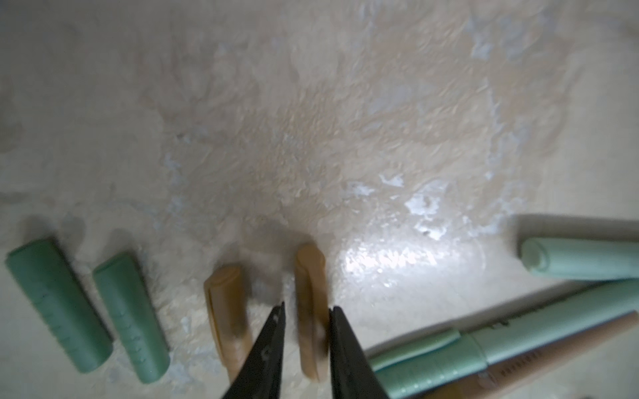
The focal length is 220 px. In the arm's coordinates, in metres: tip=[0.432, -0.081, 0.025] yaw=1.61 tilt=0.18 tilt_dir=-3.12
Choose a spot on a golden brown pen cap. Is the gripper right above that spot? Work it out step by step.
Golden brown pen cap: at (310, 273)
Spot straight below the gripper: (304, 322)
Error right in the image ≈ 0.002 m
Error up in the image ≈ 0.023 m
Image right, in the arm's axes = (cos(yaw), sin(yaw)) = (cos(1.61), sin(1.61)) = (-0.039, 0.999)
Image up, in the arm's axes = (-sin(yaw), cos(yaw)) = (-0.999, -0.039)
Move = error right × image right + error up × image up = 0.002 × (-0.039, 0.999) + 0.023 × (-0.999, -0.039) = (-0.023, 0.001) m
New position = tip + move = (0.432, -0.081) + (-0.023, 0.001) = (0.409, -0.080) m
Distance to move = √((-0.023)² + 0.001²) = 0.023 m
Lined up (within 0.02 m)? 0.023 ≥ 0.02, so no
